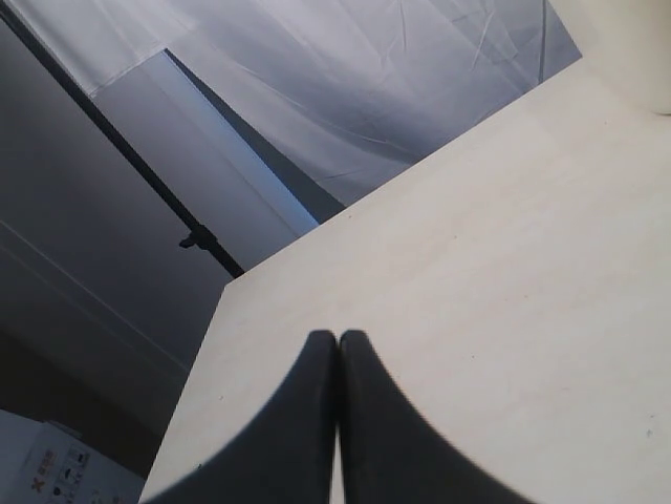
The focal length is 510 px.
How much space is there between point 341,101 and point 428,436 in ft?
2.74

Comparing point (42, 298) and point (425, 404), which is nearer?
point (425, 404)

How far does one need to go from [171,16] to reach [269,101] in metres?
0.20

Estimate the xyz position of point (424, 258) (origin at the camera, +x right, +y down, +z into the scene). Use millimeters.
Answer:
(89, 30, 510)

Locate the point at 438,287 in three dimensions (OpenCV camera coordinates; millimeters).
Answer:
(93, 52, 462)

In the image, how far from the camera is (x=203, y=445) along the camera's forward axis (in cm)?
51.7

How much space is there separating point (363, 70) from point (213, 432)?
56.7cm

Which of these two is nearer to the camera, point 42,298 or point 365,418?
point 365,418

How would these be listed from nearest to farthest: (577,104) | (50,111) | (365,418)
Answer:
(365,418) → (577,104) → (50,111)

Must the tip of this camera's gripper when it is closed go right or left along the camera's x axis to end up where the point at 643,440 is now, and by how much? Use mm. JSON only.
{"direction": "right", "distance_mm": 154}

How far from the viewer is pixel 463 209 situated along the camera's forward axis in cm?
53.0

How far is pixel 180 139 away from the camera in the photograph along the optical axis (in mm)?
1027

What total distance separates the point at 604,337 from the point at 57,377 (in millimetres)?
1453

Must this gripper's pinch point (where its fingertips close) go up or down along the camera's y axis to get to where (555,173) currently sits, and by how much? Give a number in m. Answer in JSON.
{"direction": "up", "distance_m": 0.082}

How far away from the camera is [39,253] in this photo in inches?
48.24

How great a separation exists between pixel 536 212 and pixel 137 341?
3.973ft

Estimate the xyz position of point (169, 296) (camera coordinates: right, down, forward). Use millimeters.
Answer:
(-408, 168, 1279)

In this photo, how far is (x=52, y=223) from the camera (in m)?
1.17

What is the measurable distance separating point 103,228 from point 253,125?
1.555 feet

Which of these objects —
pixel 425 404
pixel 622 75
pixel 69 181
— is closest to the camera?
pixel 425 404

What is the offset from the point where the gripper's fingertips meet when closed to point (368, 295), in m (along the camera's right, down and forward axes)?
(0.033, 0.037, 0.406)

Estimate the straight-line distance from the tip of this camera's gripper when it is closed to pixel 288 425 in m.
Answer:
0.04

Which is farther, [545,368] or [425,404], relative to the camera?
[425,404]

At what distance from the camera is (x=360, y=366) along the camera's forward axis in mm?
96

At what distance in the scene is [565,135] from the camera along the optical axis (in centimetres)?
51.1

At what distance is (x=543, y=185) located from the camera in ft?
1.55

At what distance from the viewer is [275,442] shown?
0.237ft
